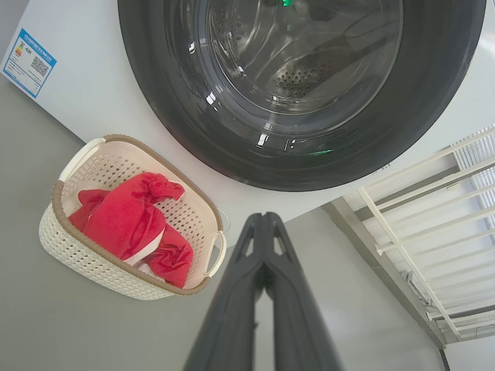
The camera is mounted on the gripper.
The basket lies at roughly 52.1 centimeters from the camera.
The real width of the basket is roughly 29.9 centimeters.
